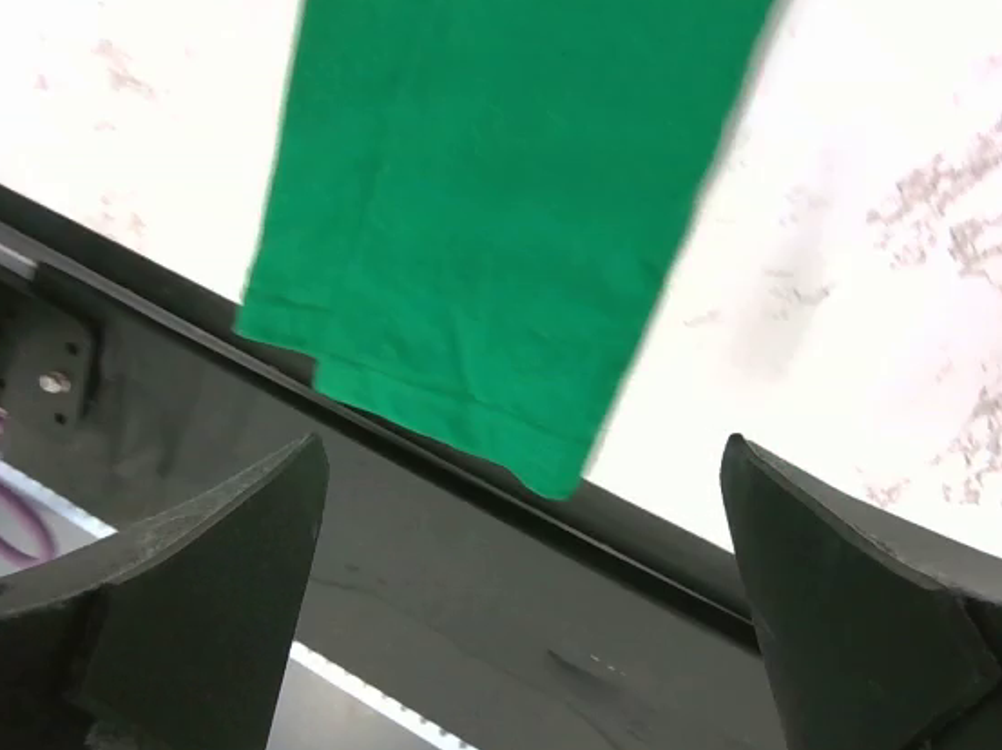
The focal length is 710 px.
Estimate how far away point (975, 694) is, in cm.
6.5
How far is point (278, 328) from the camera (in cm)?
29.7
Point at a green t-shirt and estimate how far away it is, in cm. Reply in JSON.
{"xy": [515, 93], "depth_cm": 25.3}
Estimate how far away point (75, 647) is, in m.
0.069
